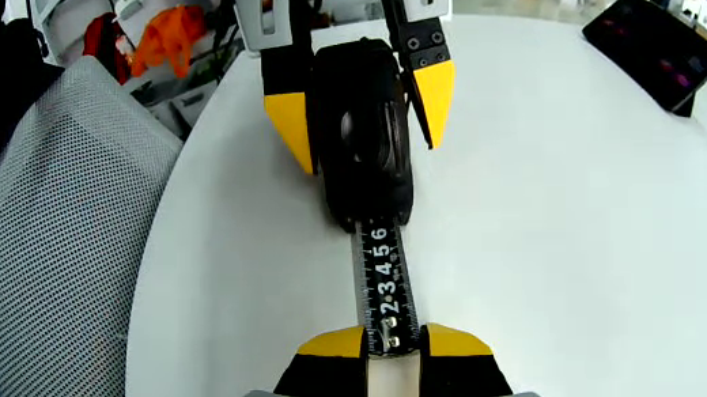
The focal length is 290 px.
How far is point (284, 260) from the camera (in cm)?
16.2
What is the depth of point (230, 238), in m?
0.173
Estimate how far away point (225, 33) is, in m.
0.820
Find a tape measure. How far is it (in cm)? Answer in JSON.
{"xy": [389, 317], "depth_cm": 11.8}
